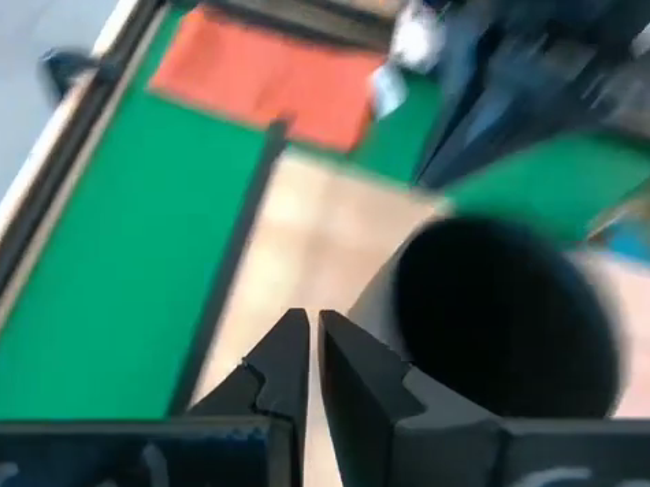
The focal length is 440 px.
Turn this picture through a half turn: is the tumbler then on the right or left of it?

Left

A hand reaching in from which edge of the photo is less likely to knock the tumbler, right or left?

Left

